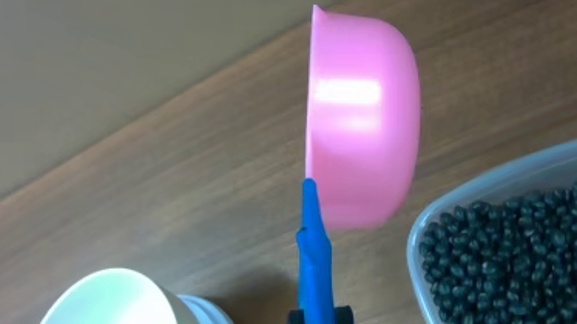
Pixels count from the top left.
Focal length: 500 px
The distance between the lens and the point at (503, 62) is 427 mm.
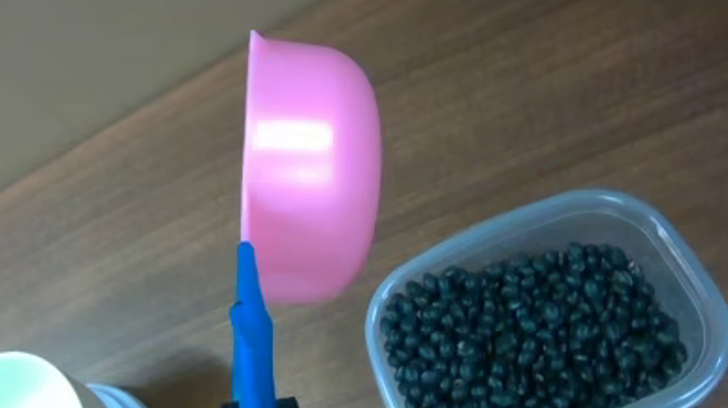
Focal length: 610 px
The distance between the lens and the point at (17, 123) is 532 mm.
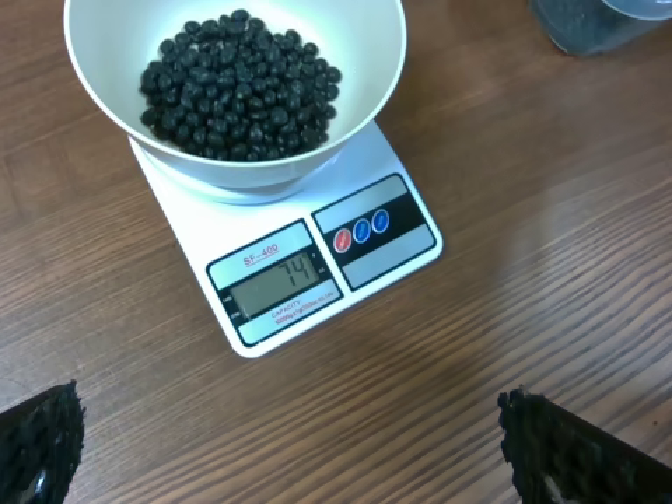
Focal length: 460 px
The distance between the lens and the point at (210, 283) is 264 mm.
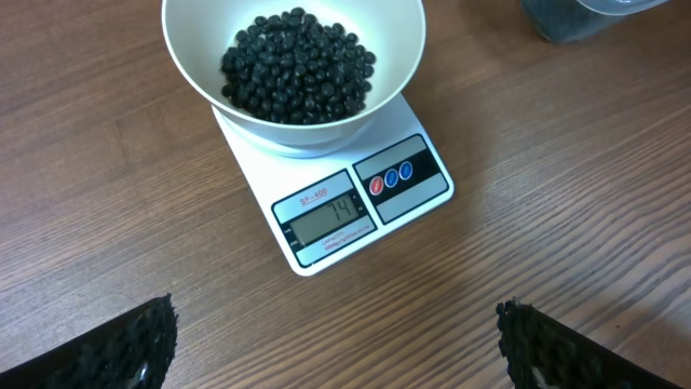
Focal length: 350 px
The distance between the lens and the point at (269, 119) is 262 mm.
